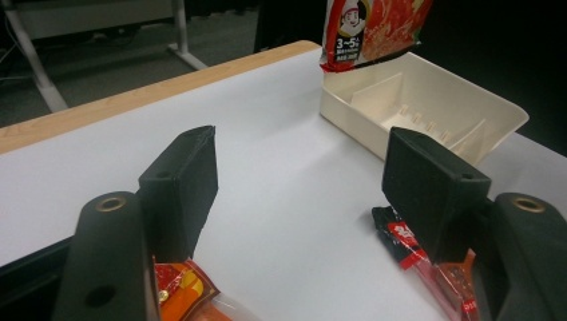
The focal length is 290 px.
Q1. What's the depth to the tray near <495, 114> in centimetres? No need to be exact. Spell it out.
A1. thirty-eight centimetres

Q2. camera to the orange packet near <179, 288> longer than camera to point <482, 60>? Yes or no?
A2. no

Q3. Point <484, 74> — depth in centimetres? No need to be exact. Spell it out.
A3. eighty-five centimetres

